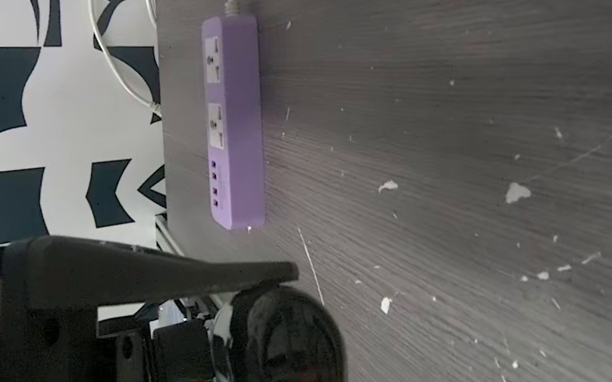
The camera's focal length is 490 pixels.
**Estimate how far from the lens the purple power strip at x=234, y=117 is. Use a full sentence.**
Along the camera's viewing axis, the purple power strip at x=234, y=117 is 15.0 inches out.

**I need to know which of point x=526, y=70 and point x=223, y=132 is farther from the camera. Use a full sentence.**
As for point x=526, y=70 and point x=223, y=132, the farther away is point x=223, y=132.

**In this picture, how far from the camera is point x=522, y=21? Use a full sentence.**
The camera sees point x=522, y=21 at a depth of 7.0 inches.

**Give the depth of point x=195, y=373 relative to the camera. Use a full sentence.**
The depth of point x=195, y=373 is 8.0 inches.

